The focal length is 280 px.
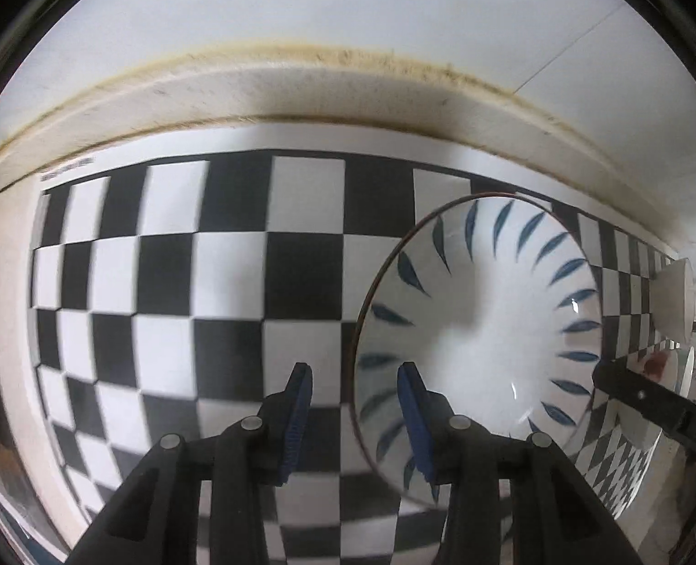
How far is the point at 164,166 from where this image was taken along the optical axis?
0.441 ft

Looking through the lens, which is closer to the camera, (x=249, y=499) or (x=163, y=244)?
(x=249, y=499)

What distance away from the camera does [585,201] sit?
185mm

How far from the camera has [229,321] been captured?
135 millimetres

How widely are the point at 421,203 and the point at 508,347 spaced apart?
0.108m

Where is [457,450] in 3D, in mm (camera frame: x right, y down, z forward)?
(30, 46, 62)

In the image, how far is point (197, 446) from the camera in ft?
0.208

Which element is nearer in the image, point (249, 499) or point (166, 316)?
point (249, 499)

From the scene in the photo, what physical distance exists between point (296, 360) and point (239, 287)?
0.159 feet

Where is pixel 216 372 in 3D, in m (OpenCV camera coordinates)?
(-0.071, 0.048, 0.133)

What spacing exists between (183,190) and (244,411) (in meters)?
0.130

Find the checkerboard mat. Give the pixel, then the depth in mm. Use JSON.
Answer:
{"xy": [205, 278], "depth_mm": 134}

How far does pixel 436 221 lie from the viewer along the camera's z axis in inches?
5.13

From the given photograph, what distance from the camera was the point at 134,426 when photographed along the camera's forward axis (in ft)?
0.396

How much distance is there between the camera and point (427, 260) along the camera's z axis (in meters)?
0.134

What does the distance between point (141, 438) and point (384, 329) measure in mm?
169

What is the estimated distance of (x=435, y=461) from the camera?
6.2 cm

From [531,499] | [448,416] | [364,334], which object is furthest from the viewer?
[364,334]
